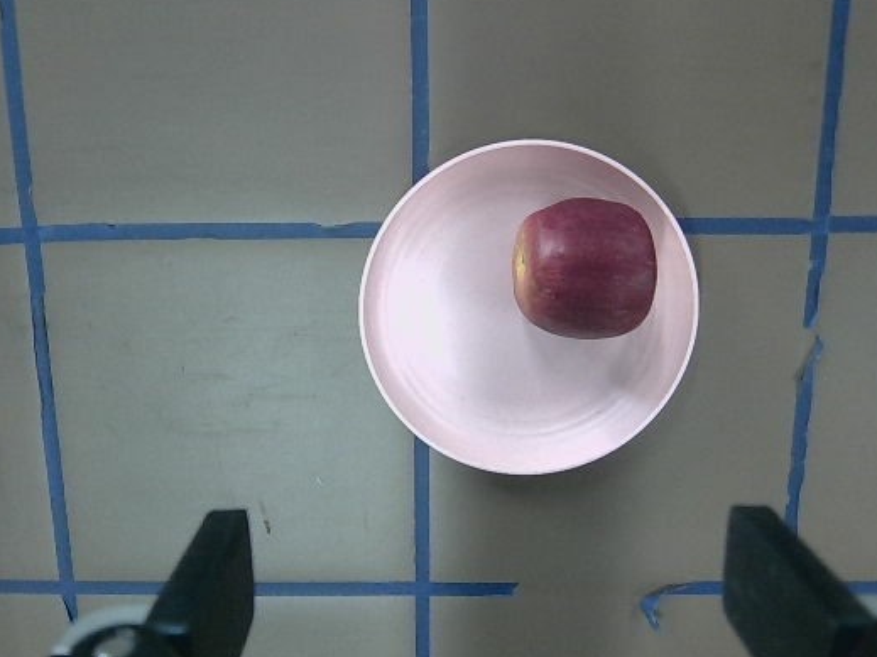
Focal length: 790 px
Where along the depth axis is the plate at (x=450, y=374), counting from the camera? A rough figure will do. I'd estimate 49 centimeters.
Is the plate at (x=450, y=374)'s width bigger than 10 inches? Nope.
